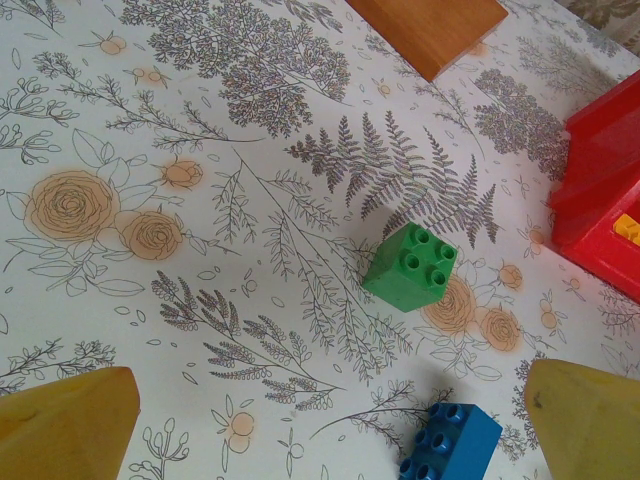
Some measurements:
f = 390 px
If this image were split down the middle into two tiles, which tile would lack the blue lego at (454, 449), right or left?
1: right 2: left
2

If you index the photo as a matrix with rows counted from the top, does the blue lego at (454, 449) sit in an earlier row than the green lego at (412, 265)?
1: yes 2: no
2

